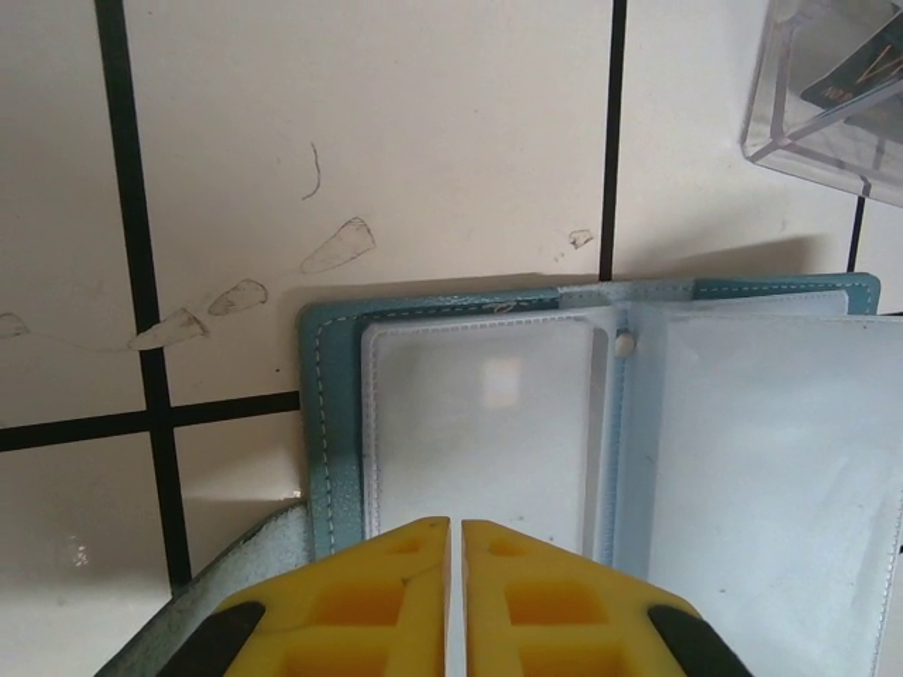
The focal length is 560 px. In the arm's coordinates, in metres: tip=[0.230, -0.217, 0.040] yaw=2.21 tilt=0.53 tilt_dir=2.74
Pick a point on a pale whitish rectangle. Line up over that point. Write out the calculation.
Pale whitish rectangle: pixel (480, 416)
Going straight down, the gripper lands at: (398, 481)
Gap right in the picture ≈ 0.019 m
Gap up in the picture ≈ 0.012 m
Picture right, in the arm's axes = (cos(yaw), sin(yaw)) = (cos(2.21), sin(2.21)) = (-0.597, 0.803)
Picture up, in the arm's axes = (-sin(yaw), cos(yaw)) = (-0.803, -0.597)
Move = gap right · picture right + gap up · picture up = 0.019 · (-0.597, 0.803) + 0.012 · (-0.803, -0.597) = (-0.021, 0.008) m
New position = tip + move = (0.230, -0.217) + (-0.021, 0.008) = (0.209, -0.209) m
Length of the move = √((-0.021)² + 0.008²) = 0.022 m
Lined up to begin with (within 0.02 m)? 0.022 ≥ 0.02, so no
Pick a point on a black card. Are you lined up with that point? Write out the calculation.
Black card: pixel (861, 72)
Going straight down, the gripper lands at: (398, 481)
Gap right in the picture ≈ 0.144 m
Gap up in the picture ≈ 0.096 m
Picture right, in the arm's axes = (cos(yaw), sin(yaw)) = (cos(2.21), sin(2.21)) = (-0.597, 0.803)
Picture up, in the arm's axes = (-sin(yaw), cos(yaw)) = (-0.803, -0.597)
Move = gap right · picture right + gap up · picture up = 0.144 · (-0.597, 0.803) + 0.096 · (-0.803, -0.597) = (-0.163, 0.058) m
New position = tip + move = (0.230, -0.217) + (-0.163, 0.058) = (0.067, -0.159) m
Length of the move = √((-0.163)² + 0.058²) = 0.173 m
Lined up (within 0.02 m)? 0.173 ≥ 0.02, so no
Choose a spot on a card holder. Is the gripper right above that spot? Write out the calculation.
Card holder: pixel (762, 464)
Going straight down, the gripper lands at: (398, 481)
Gap right in the picture ≈ 0.079 m
Gap up in the picture ≈ -0.001 m
Picture right, in the arm's axes = (cos(yaw), sin(yaw)) = (cos(2.21), sin(2.21)) = (-0.597, 0.803)
Picture up, in the arm's axes = (-sin(yaw), cos(yaw)) = (-0.803, -0.597)
Move = gap right · picture right + gap up · picture up = 0.079 · (-0.597, 0.803) + (-0.001) · (-0.803, -0.597) = (-0.046, 0.064) m
New position = tip + move = (0.230, -0.217) + (-0.046, 0.064) = (0.184, -0.153) m
Length of the move = √((-0.046)² + 0.064²) = 0.079 m
Lined up (within 0.02 m)? 0.079 ≥ 0.02, so no
